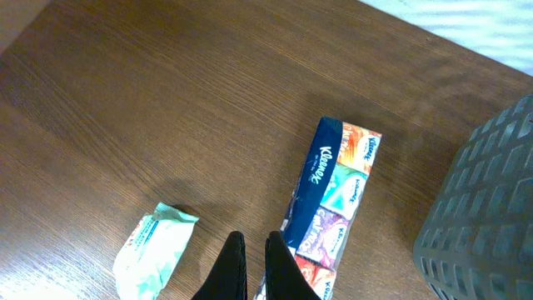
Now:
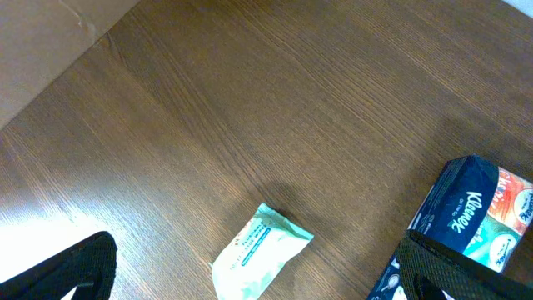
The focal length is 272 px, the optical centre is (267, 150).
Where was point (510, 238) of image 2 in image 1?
[358, 178]
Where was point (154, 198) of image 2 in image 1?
[53, 223]
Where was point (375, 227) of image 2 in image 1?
[264, 200]
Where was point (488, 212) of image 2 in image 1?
[338, 161]
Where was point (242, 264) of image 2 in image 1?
[137, 261]
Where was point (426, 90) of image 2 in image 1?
[290, 73]
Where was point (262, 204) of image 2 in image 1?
[160, 204]
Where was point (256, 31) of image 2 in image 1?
[134, 48]
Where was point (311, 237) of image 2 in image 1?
[196, 219]
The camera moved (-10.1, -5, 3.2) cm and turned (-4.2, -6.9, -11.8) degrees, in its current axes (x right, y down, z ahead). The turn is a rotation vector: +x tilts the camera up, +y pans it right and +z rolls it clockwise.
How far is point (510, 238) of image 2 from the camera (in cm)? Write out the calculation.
Same point in image 1: (358, 178)
Lens distortion: small
Without the rotation = (358, 178) rotated by (4.2, 6.9, 11.8) degrees = (389, 181)
Parallax in x = 389 - 510 = -121 px
Pixels from centre = 389 - 267 = 122 px
Depth = (focal length · move right - pixels from centre · move ahead) / parallax = (272 · (-10.1) - 122 · 3.2) / (-121) = (-2747.2 - 390.4) / (-121) = -3137.6 / (-121) = 25.9 cm
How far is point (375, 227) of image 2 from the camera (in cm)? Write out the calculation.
Same point in image 1: (264, 200)
Lens distortion: small
Without the rotation = (264, 200) rotated by (4.2, 6.9, 11.8) degrees = (288, 182)
Parallax in x = 288 - 375 = -87 px
Pixels from centre = 288 - 267 = 21 px
Depth = (focal length · move right - pixels from centre · move ahead) / parallax = (272 · (-10.1) - 21 · 3.2) / (-87) = (-2747.2 - 67.2) / (-87) = -2814.4 / (-87) = 32.3 cm
